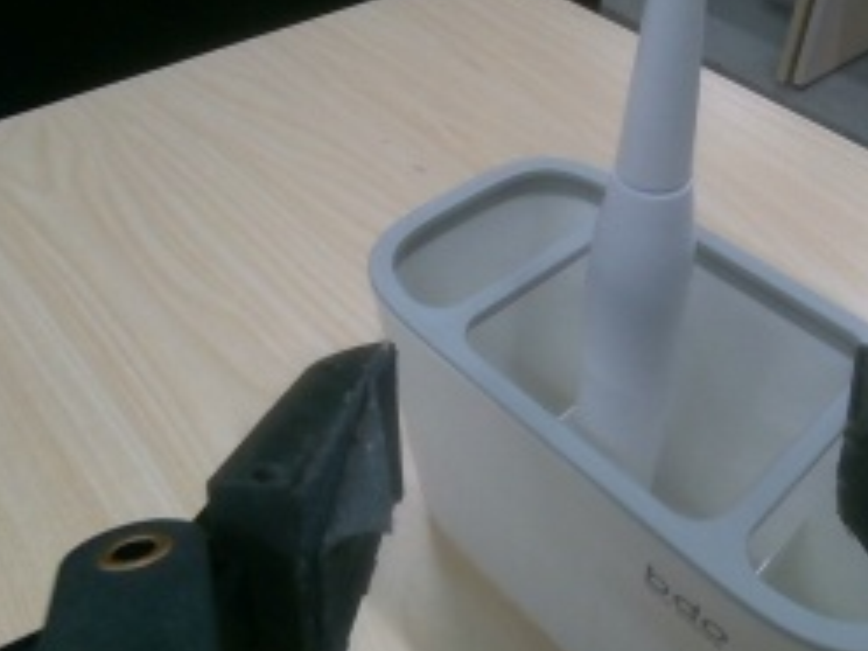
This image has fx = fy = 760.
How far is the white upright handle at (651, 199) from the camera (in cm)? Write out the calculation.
True size ≈ 1.7 cm
Edges: (608, 192), (691, 207)
Size in pixels = √((691 − 608)² + (207 − 192)²) = 84 px
Distance from the camera = focal length × true size / size in pixels = 760 × 1.7 / 84 = 15.4 cm
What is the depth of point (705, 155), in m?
0.416
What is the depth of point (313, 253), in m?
0.350
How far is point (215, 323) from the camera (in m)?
0.319
